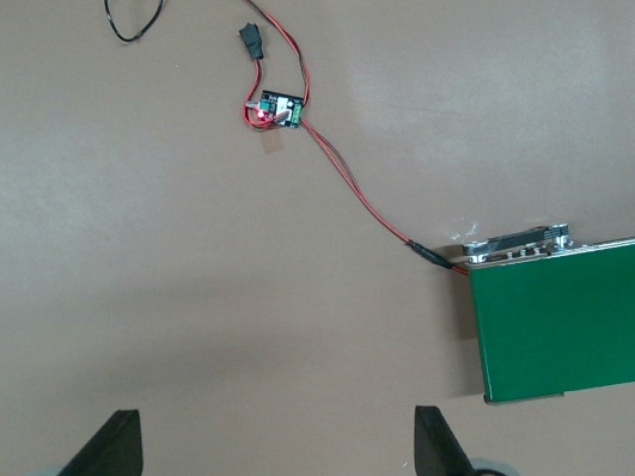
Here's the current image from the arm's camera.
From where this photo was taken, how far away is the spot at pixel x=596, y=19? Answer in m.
approx. 0.519 meters
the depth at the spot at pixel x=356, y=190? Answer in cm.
approx. 54.9 centimeters
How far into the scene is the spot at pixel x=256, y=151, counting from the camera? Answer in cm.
approx. 54.8 centimeters
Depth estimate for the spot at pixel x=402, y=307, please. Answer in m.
approx. 0.562 meters
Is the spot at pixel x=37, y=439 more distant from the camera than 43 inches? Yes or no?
no
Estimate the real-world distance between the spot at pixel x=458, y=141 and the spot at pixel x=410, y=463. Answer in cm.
approx. 40.2 centimeters
